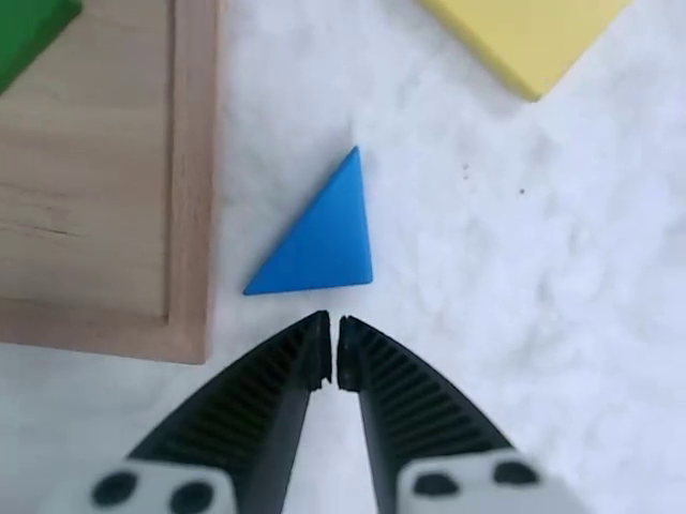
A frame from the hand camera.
Q: what is distance of point (x=32, y=28) to the camera
Answer in a sentence.
A: The range from the camera to point (x=32, y=28) is 11.9 cm.
Q: How far does point (x=32, y=28) sit from point (x=430, y=467)? Answer in a sentence.
A: As the crow flies, point (x=430, y=467) to point (x=32, y=28) is 13.3 cm.
Q: What's the range from the camera to point (x=27, y=184)? Answer in a sentence.
A: Point (x=27, y=184) appears at a camera distance of 13.3 cm.
Q: I need to know which is nearer the camera, point (x=215, y=252) or point (x=430, y=467). Answer in a sentence.
A: Between point (x=215, y=252) and point (x=430, y=467), the one more in the foreground is point (x=430, y=467).
Q: Tell me how far into the scene point (x=99, y=166) sits, measured from the camera. Answer in a sentence.
A: From the lens, point (x=99, y=166) is about 13.2 cm away.
Q: Guess how far point (x=61, y=457) is from the lens. Answer in a sentence.
A: The picture puts point (x=61, y=457) at a depth of 15.5 cm.
Q: I want to know how far point (x=120, y=288) is from the camera. Answer in a sentence.
A: The depth of point (x=120, y=288) is 13.9 cm.
Q: Quick check: how far is point (x=27, y=184) from point (x=215, y=252)? Answer in a sentence.
A: The segment joining point (x=27, y=184) and point (x=215, y=252) has a length of 5.4 cm.
